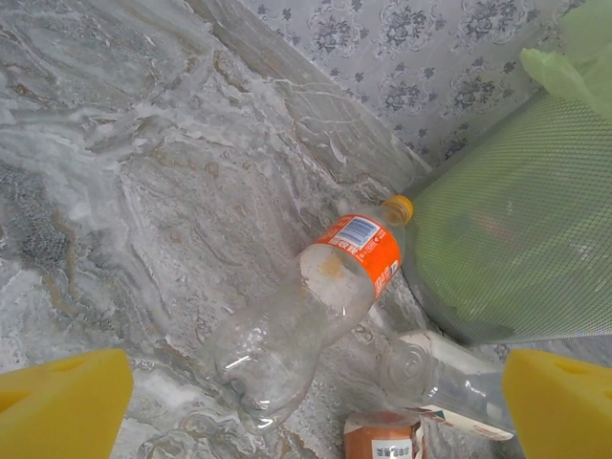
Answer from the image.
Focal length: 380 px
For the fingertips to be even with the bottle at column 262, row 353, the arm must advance 9.8 centimetres.
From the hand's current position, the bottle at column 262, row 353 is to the left.
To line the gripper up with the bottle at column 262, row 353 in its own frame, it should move 3.1 centimetres to the left and 8.8 centimetres down.
